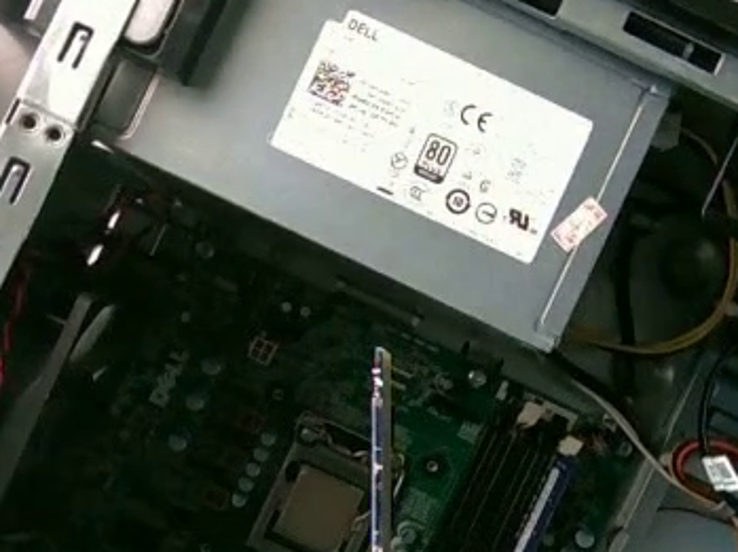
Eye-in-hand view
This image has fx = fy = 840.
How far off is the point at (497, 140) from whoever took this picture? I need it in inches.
9.1 in.
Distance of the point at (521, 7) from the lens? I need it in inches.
8.9 in.
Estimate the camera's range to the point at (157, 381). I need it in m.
0.361 m.
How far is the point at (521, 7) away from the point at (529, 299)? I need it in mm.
77 mm.
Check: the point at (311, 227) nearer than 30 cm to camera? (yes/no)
Yes.
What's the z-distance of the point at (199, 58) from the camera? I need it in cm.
22.6 cm.
